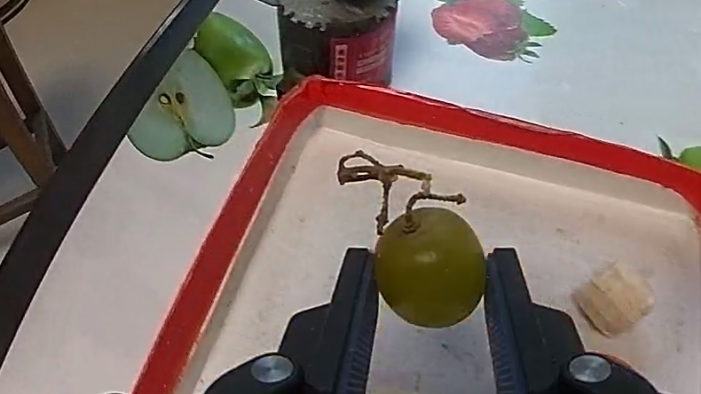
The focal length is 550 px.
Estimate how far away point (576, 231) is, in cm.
23.3
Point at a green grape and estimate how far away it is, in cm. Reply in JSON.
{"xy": [429, 270], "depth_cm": 11.6}
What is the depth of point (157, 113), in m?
0.227
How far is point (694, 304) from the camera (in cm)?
21.3
